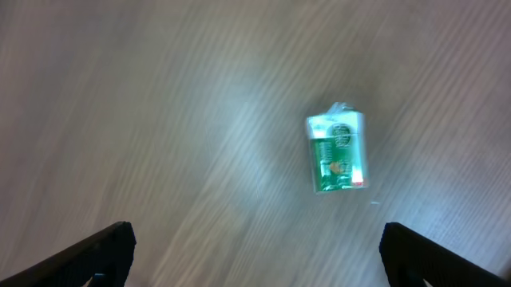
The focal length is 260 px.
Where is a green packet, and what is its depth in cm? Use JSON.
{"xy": [334, 127], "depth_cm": 28.2}
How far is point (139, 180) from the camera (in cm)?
35.1
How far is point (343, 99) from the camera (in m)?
0.306
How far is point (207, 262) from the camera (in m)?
0.347
